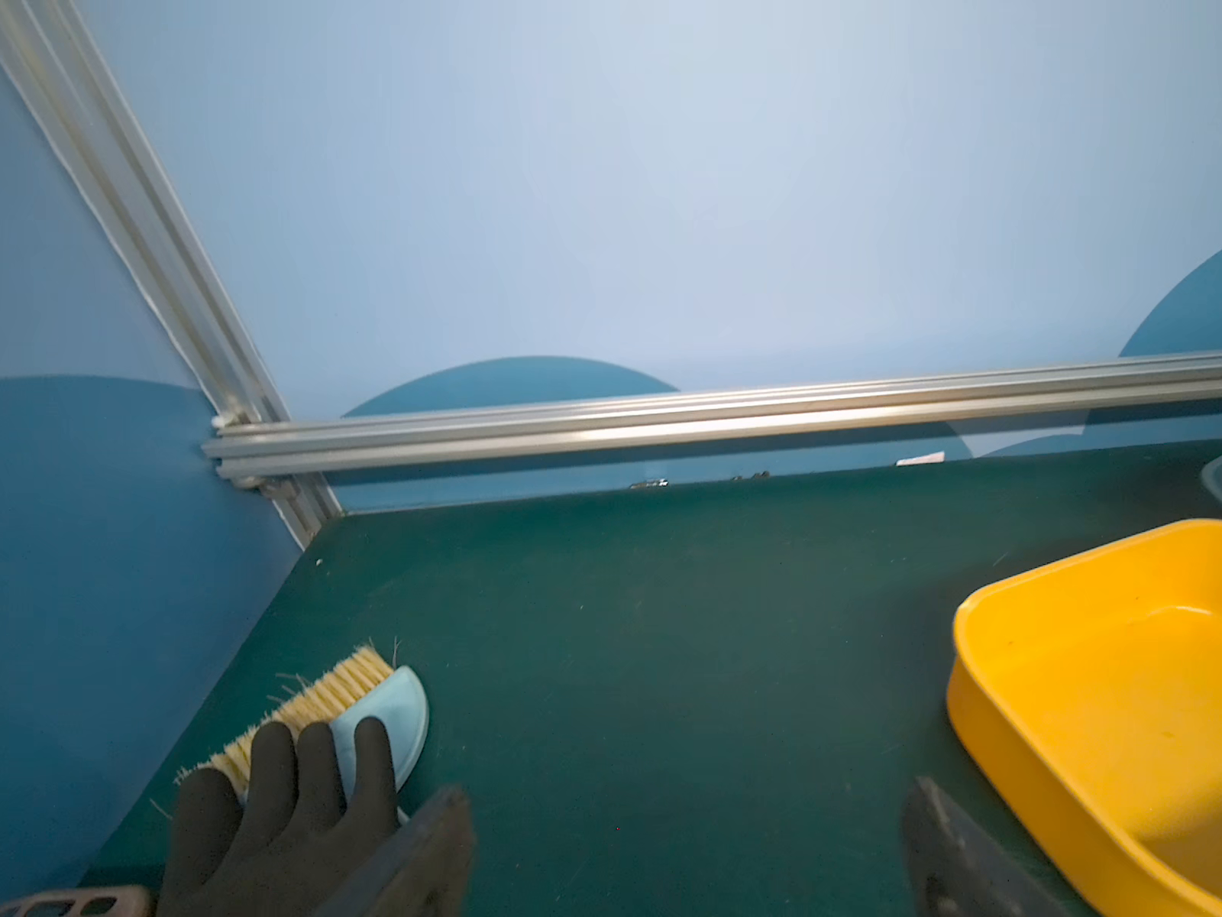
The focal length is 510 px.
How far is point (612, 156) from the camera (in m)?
0.355
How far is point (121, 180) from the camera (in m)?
0.329
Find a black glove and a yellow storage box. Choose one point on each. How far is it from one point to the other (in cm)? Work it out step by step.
Black glove: at (268, 861), depth ≈ 21.6 cm
Yellow storage box: at (1190, 682), depth ≈ 29.4 cm
Offset across the image ≈ 46.9 cm
Depth offset = 29.4 - 21.6 = 7.8 cm
Distance = sqrt(offset across the image^2 + depth offset^2) = sqrt(46.9^2 + 7.8^2) = 47.5 cm
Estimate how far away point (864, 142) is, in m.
0.359
